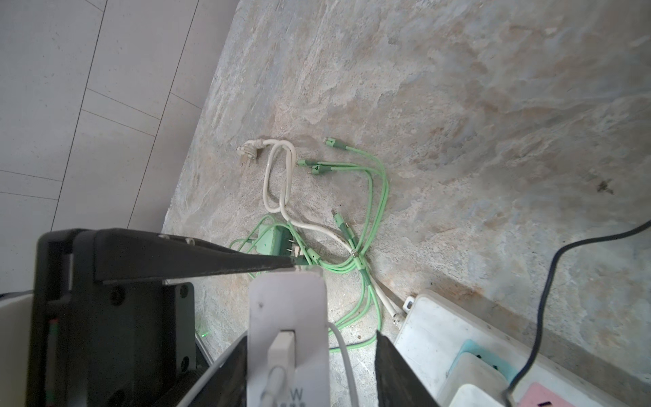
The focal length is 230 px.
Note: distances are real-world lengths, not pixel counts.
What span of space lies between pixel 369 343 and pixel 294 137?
27.4 centimetres

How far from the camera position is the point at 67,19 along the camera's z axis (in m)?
0.37

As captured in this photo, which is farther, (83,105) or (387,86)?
(83,105)

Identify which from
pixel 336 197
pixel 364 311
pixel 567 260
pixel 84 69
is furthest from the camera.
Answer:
pixel 84 69

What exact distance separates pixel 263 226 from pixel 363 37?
0.901 ft

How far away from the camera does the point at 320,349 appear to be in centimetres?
7.8

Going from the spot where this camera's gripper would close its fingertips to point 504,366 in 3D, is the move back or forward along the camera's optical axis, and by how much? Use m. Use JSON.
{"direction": "forward", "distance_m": 0.073}

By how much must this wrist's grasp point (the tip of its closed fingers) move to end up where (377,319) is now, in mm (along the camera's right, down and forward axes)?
(70, 50, 151)

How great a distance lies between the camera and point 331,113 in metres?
0.31

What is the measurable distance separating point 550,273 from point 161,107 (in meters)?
0.67

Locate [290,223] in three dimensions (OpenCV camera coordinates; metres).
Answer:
(-0.031, 0.006, 0.314)

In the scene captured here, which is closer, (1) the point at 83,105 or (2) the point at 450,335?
(2) the point at 450,335

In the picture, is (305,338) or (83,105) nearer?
(305,338)

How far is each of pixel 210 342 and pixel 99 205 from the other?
38.4 centimetres

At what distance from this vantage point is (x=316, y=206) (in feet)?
1.01

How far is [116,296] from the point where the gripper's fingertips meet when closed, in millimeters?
84

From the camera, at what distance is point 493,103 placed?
0.21m

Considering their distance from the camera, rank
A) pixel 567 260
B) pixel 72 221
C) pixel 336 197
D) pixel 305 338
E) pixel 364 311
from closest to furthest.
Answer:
pixel 305 338
pixel 567 260
pixel 364 311
pixel 336 197
pixel 72 221

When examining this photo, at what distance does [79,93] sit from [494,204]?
0.65 m

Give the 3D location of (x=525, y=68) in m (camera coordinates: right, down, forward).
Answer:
(0.185, -0.123, 0.200)

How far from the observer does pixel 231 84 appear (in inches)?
17.57

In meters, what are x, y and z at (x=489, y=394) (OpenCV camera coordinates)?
(0.102, 0.095, 0.132)

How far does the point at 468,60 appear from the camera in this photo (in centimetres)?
22.5

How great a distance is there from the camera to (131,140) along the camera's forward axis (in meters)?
0.49

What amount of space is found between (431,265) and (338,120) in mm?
200

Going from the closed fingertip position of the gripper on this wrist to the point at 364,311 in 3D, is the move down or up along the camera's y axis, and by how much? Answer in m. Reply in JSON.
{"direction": "down", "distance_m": 0.043}

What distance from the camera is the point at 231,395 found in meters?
0.07
